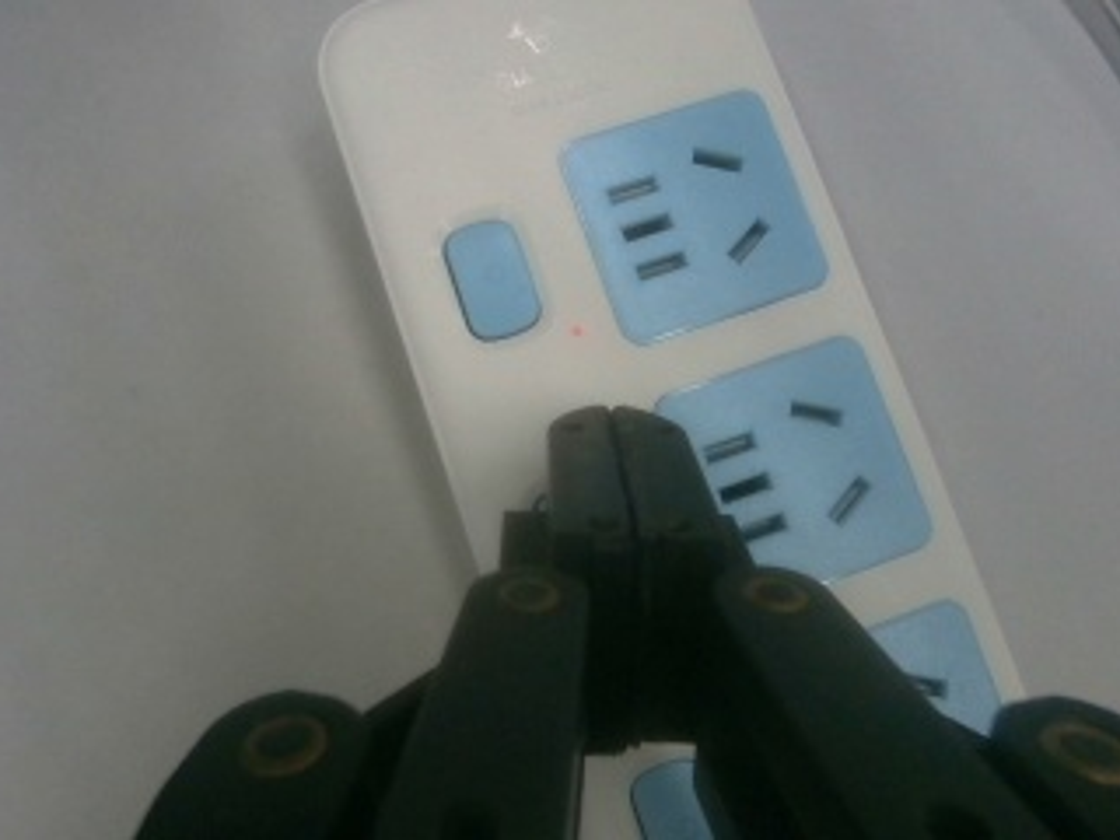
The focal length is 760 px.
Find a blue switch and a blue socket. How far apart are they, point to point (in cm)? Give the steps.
Blue switch: pixel (488, 278), depth ≈ 11.5 cm
Blue socket: pixel (792, 460), depth ≈ 11.3 cm
Gap in the image plane ≈ 5.3 cm
Depth gap = 11.5 - 11.3 = 0.2 cm
Distance = √(gap in the image plane² + depth gap²) = √(5.3² + 0.2²) = 5.3 cm
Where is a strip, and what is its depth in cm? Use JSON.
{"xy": [397, 120], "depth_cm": 11.7}
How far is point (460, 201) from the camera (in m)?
0.116
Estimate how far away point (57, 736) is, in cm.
13.0
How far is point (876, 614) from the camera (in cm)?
11.1
